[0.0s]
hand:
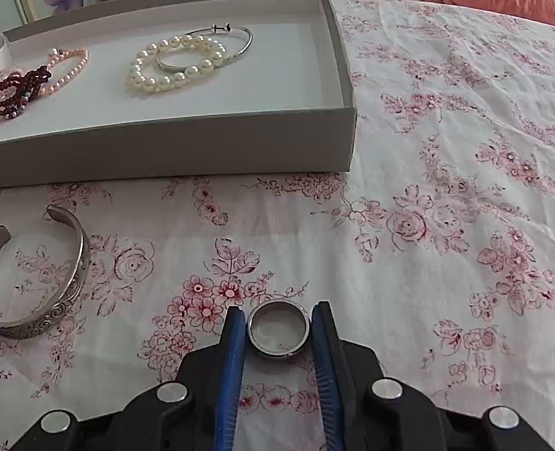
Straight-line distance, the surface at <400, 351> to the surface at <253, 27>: 264 millimetres.
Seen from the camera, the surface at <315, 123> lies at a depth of 151 millimetres.
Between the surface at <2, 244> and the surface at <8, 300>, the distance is 36 millimetres.
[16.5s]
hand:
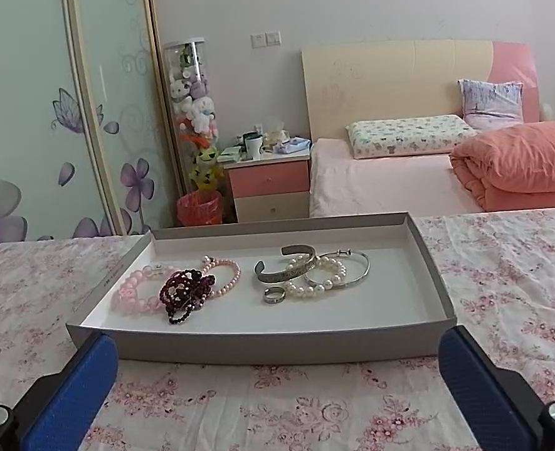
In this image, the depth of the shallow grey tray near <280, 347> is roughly 278 millimetres.
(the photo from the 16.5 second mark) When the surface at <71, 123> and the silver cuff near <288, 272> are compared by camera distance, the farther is the surface at <71, 123>.
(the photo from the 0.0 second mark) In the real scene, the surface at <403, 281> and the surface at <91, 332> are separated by 119 millimetres, point to point.
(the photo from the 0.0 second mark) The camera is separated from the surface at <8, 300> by 140 millimetres.
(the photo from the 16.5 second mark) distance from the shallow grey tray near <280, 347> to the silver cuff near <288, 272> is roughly 122 millimetres
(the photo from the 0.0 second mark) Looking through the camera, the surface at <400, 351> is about 122 millimetres away.
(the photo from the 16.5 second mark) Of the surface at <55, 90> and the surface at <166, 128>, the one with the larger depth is the surface at <166, 128>.
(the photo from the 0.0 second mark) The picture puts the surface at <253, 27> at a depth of 282 millimetres.
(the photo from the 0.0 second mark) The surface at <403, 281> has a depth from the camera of 139 millimetres.
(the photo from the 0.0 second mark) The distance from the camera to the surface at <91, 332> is 131 millimetres.
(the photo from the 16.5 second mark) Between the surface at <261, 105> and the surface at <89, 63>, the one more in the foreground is the surface at <89, 63>.
